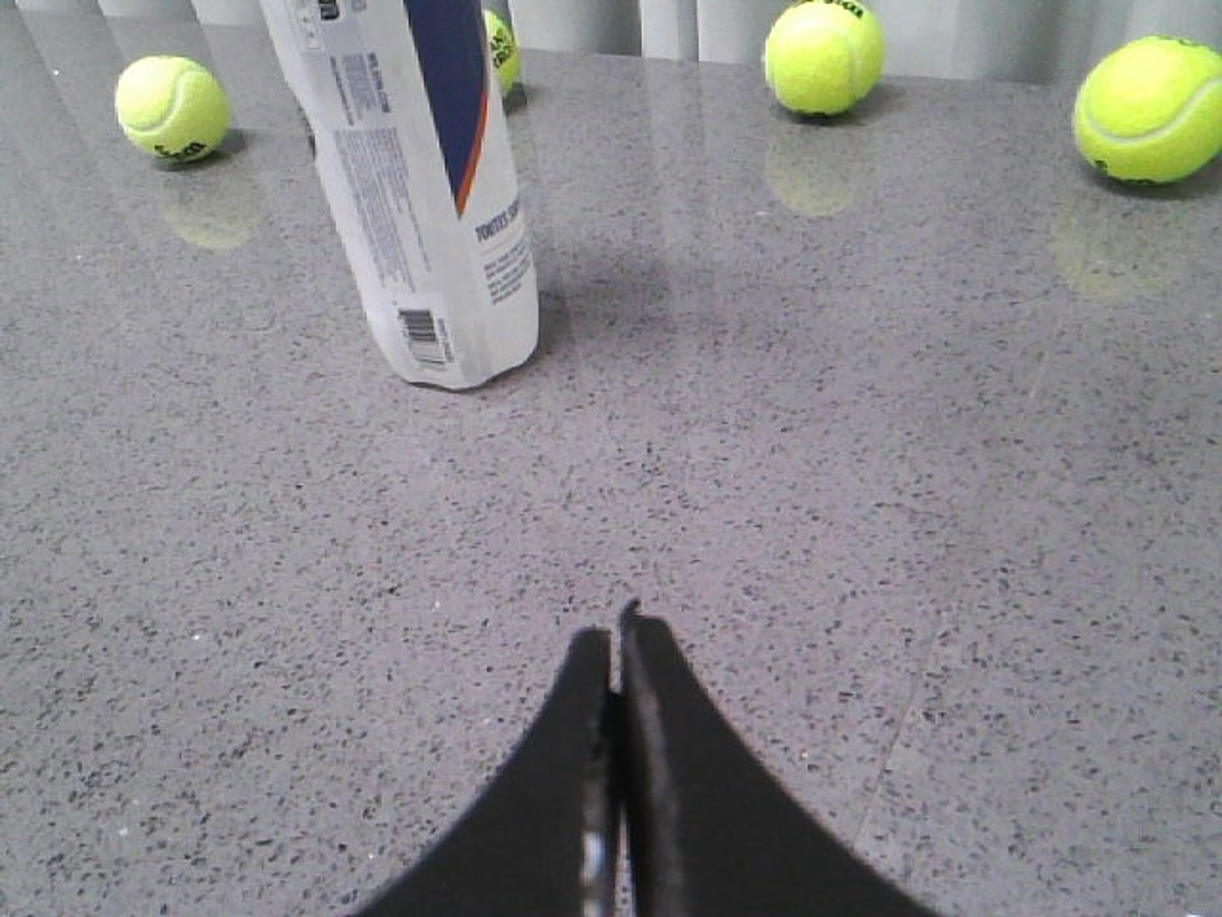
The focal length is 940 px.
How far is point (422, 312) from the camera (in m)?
0.371
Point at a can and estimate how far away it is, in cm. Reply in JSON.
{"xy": [417, 191], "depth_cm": 33.6}
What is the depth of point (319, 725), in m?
0.281
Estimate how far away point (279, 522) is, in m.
0.350
